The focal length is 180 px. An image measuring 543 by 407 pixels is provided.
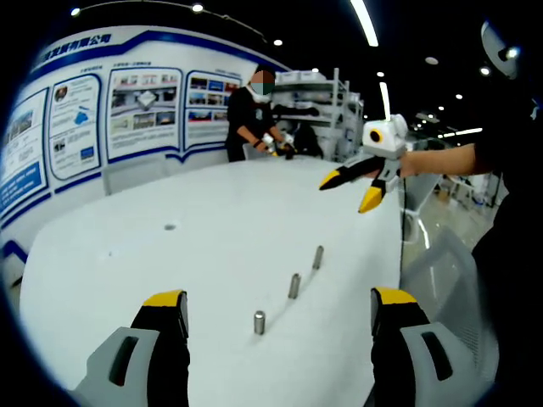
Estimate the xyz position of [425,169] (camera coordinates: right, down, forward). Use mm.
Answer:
(320, -83, 281)

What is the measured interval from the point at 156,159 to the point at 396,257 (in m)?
1.21

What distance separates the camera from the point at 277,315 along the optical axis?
26.2cm

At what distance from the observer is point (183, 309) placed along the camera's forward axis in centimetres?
8.4

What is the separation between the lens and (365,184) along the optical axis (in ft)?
3.42

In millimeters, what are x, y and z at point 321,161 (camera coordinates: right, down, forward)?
(438, -453, 1678)

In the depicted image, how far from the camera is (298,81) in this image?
6.995ft

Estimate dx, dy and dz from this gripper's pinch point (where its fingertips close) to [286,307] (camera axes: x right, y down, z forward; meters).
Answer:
(0.014, 0.113, 0.162)

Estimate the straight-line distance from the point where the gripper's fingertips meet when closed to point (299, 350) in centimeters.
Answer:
17.7

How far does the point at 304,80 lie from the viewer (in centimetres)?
207.5

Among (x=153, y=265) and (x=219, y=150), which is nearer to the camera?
(x=153, y=265)

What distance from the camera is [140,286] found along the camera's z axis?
262 mm

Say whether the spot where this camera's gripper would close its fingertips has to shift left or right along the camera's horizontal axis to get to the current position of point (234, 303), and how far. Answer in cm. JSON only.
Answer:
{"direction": "left", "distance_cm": 7.5}

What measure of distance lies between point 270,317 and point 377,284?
0.24 metres

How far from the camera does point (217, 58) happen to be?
5.889 ft

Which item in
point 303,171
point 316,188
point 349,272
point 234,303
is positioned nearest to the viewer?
point 234,303

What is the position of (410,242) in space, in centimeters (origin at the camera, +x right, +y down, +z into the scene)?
(88.5, 23.1, 93.4)

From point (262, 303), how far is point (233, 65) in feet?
9.85

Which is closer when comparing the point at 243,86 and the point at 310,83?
the point at 310,83

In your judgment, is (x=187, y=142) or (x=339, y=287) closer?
(x=339, y=287)

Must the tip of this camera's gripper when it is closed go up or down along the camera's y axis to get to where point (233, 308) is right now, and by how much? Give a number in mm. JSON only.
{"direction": "down", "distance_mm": 112}

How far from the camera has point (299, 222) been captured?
1.813 ft

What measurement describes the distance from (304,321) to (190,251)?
0.30 meters

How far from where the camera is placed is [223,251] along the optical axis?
1.322 feet

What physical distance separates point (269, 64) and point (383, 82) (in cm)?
292.1

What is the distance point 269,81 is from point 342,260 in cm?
146.9

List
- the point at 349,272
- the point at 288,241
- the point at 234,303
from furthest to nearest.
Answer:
the point at 288,241, the point at 349,272, the point at 234,303
